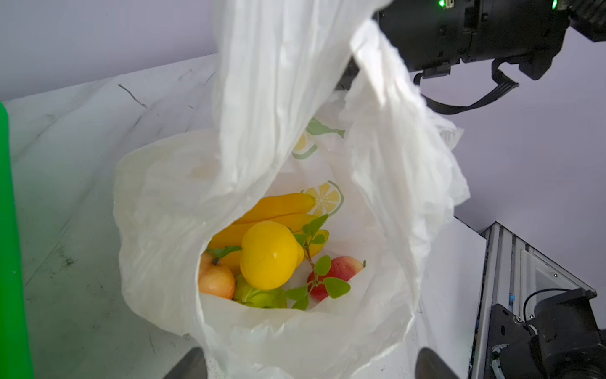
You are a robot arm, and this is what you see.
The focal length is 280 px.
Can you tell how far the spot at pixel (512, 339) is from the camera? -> 40.0 cm
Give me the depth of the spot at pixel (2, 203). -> 22.8 cm
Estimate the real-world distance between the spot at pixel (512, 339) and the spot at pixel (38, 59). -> 79.7 cm
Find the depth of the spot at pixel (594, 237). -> 50.9 cm
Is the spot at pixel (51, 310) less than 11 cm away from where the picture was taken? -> no
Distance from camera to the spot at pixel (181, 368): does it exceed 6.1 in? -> no
